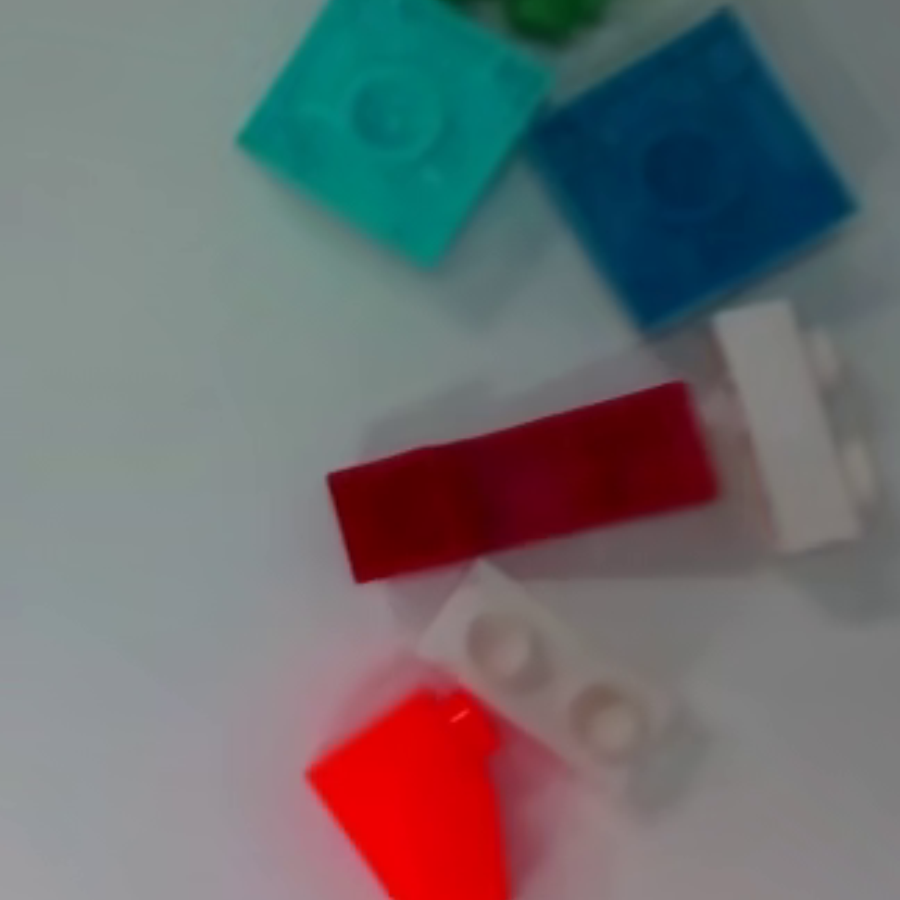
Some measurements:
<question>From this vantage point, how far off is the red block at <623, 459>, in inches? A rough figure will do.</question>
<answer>Approx. 9 in.</answer>
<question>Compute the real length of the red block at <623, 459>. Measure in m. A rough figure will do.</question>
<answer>Approx. 0.05 m.</answer>
